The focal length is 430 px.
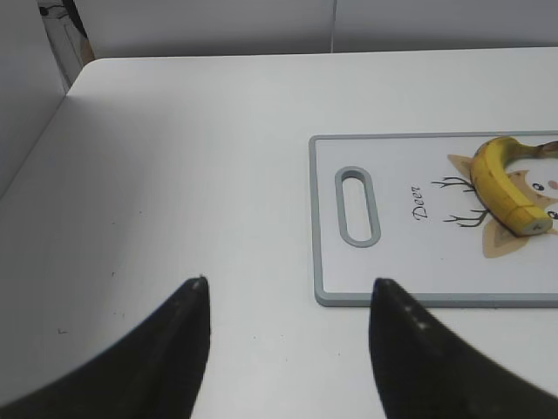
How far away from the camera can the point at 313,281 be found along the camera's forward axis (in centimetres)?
40.1

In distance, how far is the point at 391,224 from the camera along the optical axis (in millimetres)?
436

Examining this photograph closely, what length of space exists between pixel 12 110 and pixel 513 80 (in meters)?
0.650

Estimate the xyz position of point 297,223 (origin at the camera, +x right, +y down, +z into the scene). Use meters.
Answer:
(0.017, 0.028, 0.450)

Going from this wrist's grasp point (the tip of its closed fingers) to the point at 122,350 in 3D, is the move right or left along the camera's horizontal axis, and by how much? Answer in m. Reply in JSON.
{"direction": "left", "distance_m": 0.032}

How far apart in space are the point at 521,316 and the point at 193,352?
35.8 centimetres

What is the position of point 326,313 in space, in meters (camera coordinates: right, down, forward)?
(0.040, 0.104, 0.380)

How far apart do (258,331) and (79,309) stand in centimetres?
16.7

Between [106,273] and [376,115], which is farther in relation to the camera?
[376,115]

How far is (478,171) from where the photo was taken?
44.6 centimetres

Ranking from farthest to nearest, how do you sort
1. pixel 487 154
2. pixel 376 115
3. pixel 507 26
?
pixel 507 26, pixel 376 115, pixel 487 154

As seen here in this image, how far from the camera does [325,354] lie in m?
0.356

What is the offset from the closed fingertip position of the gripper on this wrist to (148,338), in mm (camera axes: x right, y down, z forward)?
(-28, -5, -35)

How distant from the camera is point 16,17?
20.18 inches

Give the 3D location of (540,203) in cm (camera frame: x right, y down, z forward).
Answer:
(26.7, 0.7, 44.6)

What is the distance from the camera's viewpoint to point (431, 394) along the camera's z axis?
76 mm

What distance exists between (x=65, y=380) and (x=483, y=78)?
2.149 feet

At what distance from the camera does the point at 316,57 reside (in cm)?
66.9

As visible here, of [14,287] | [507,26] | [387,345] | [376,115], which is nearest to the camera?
[387,345]

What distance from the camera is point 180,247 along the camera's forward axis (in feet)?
1.429

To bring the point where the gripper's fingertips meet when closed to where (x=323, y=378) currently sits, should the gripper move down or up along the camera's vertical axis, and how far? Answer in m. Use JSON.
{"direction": "down", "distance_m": 0.112}

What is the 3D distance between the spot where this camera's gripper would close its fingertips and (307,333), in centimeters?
26.4

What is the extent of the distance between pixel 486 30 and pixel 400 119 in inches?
10.03

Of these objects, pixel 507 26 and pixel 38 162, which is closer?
pixel 38 162

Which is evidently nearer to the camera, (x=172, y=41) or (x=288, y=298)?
(x=288, y=298)

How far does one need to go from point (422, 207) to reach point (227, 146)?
0.245 meters

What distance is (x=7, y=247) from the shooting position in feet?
1.466
